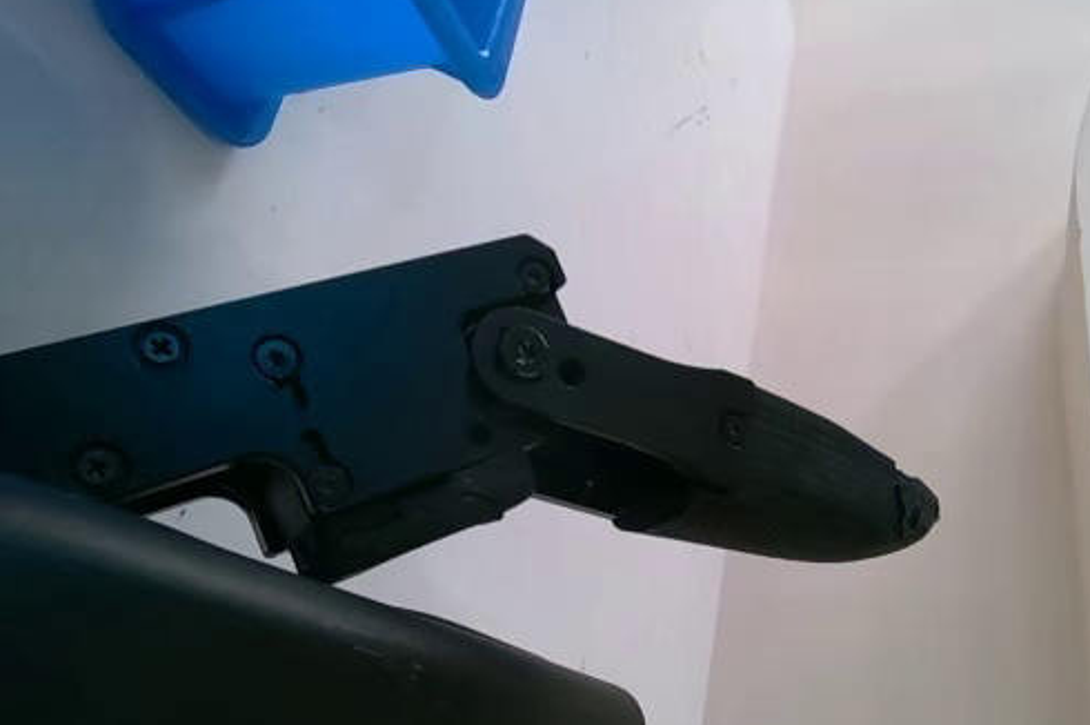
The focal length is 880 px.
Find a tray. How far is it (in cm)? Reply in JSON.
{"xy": [301, 12], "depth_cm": 16.3}
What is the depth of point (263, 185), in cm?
21.6
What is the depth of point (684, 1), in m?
0.486
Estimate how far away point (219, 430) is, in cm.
7.8
